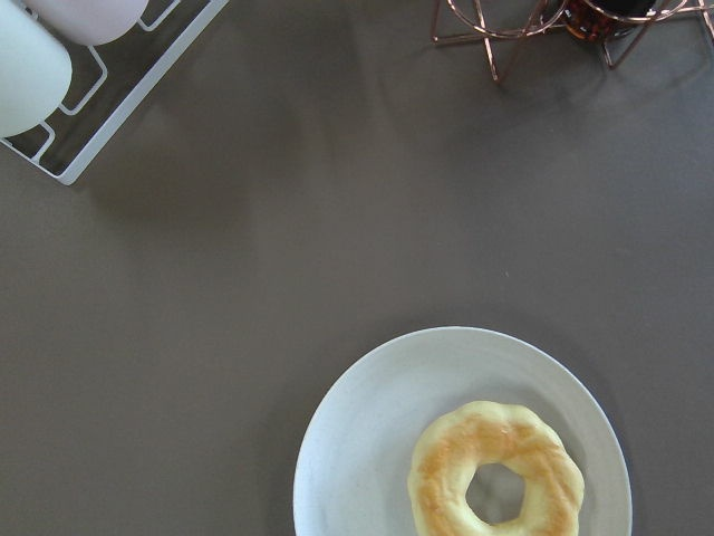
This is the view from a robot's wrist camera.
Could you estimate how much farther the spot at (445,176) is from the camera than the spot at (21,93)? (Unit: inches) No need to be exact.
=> about 4 inches
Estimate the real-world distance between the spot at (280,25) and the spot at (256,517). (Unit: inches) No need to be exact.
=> about 13 inches
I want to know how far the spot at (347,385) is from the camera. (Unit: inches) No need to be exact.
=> about 12 inches
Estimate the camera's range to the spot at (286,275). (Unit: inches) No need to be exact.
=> about 13 inches
